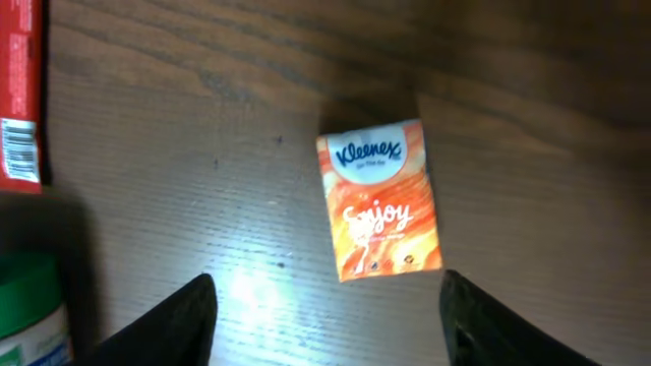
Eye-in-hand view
From the image, the width of the orange packet at (371, 158) is estimated at 50mm.
The length of the orange packet at (371, 158) is about 72mm.
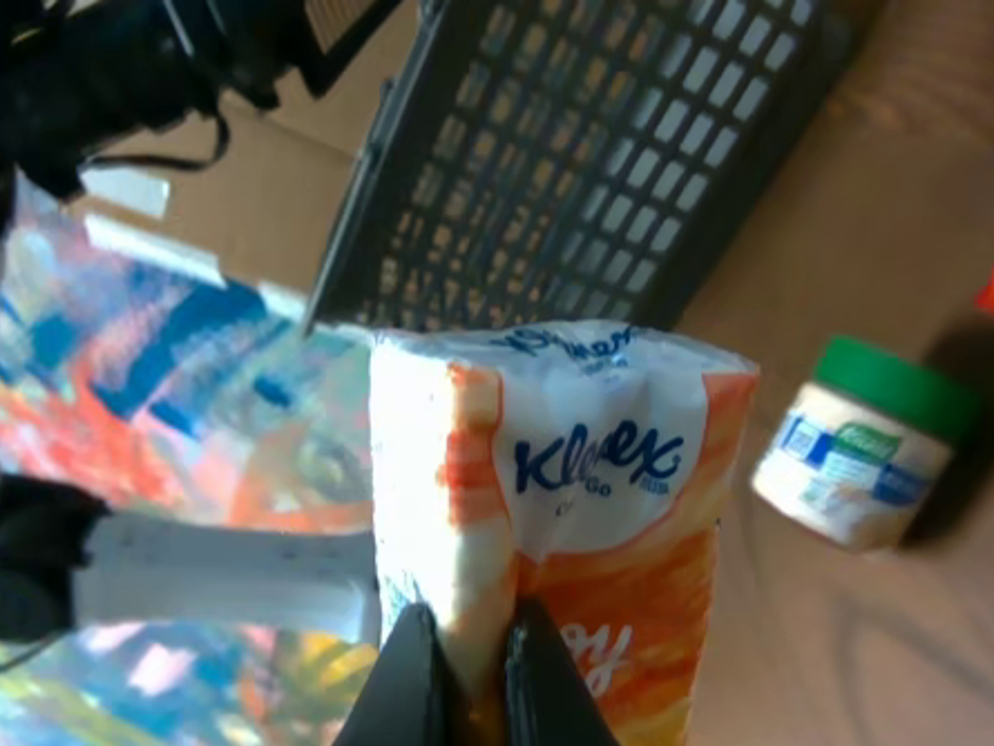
From the image, the width of the green ribbed lid at (903, 389) is estimated at 23mm.
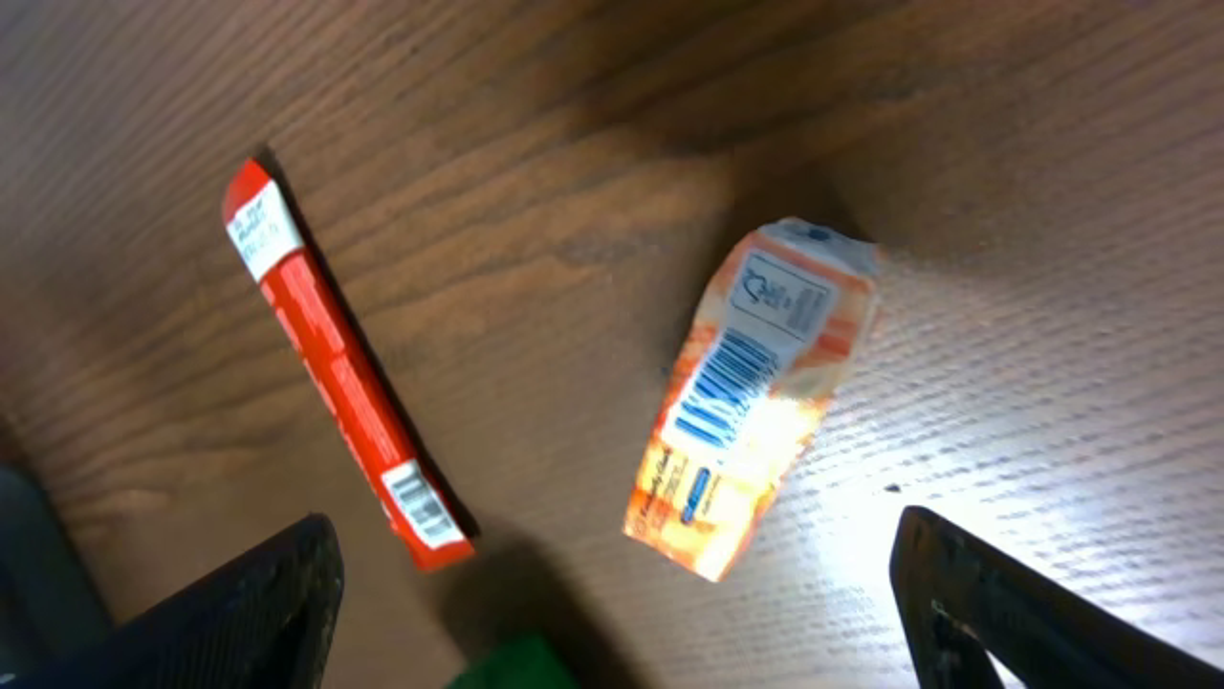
From the image, the width of the barcode at (737, 372) is estimated at 12mm.
